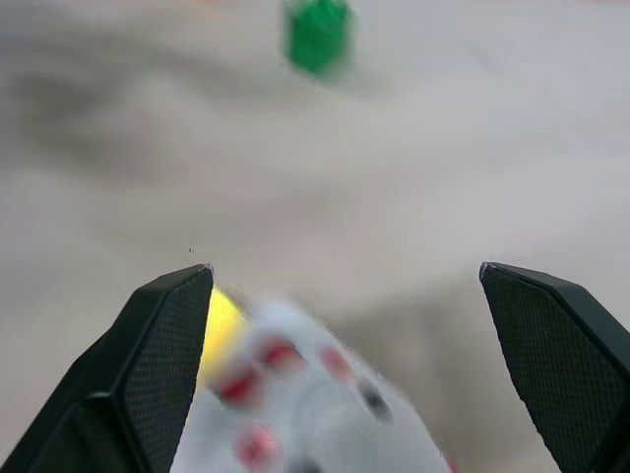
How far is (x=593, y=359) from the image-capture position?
64 mm

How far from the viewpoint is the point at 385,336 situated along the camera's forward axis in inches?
6.13

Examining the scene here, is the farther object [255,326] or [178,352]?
[255,326]

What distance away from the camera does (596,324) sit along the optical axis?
66 millimetres

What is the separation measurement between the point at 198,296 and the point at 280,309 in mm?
73

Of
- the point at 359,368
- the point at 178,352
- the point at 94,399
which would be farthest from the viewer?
the point at 359,368

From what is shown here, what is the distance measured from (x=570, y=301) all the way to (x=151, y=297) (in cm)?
7.8

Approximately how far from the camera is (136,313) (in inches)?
2.72

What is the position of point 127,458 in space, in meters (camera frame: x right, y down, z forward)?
(-0.029, 0.035, 0.061)

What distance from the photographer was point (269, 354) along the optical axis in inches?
5.94

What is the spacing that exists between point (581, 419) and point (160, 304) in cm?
7.6

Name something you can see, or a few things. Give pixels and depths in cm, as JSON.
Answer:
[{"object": "green cube", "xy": [317, 34], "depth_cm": 23.5}]

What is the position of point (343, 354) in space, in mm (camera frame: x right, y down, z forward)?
(13, 46, 152)

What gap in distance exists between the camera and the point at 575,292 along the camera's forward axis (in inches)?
2.92

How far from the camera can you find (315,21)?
231 mm

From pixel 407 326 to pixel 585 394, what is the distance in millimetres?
93

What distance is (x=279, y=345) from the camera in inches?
6.04

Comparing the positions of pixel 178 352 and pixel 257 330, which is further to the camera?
pixel 257 330
